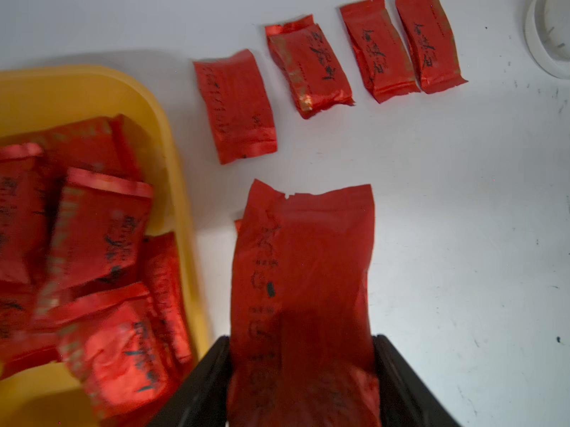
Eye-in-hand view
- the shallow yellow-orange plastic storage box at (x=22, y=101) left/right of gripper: left
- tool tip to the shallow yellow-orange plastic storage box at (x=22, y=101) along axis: 4.1 in
